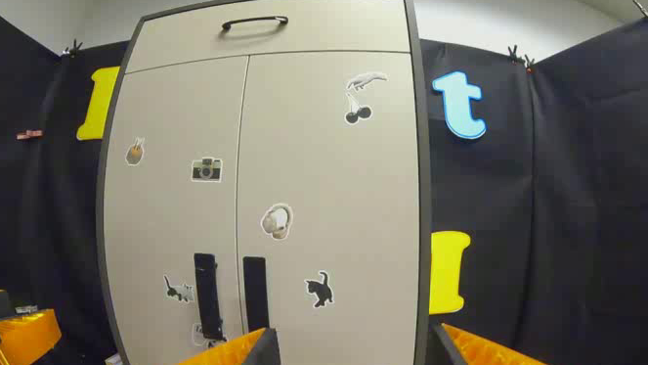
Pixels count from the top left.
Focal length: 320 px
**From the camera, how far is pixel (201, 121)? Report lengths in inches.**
21.4 inches.

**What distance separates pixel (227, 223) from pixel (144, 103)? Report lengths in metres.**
The distance is about 0.320 metres.

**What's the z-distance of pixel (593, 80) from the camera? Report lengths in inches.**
Around 28.2 inches.

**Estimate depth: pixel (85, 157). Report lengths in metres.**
Roughly 0.837 metres.

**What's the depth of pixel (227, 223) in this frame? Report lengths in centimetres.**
The depth is 51.7 centimetres.

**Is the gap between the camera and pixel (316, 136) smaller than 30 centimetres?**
no

